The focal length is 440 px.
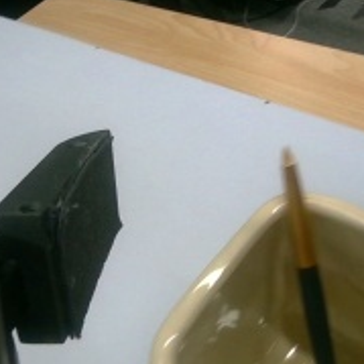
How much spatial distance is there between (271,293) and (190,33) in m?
0.352

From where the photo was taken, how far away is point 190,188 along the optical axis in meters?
0.304

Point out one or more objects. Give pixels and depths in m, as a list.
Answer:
- thin brush (309,273): 0.146 m

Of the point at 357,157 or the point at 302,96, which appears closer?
the point at 357,157

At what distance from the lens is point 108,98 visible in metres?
0.392

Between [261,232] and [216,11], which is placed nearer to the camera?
[261,232]

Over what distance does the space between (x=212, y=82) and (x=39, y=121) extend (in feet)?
0.514

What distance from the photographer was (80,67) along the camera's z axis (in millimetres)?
433

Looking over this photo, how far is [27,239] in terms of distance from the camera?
73 mm

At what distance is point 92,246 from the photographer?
3.55 inches

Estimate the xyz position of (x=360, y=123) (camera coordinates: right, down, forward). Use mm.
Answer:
(138, -45, 327)

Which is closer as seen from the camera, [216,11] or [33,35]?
[33,35]

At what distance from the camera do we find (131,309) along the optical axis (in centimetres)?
25.9

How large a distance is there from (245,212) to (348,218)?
0.463 feet

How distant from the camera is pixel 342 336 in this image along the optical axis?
0.192 m

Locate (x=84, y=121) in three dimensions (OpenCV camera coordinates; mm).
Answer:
(-81, -52, 382)

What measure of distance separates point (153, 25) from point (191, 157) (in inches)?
9.18

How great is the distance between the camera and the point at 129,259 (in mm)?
282
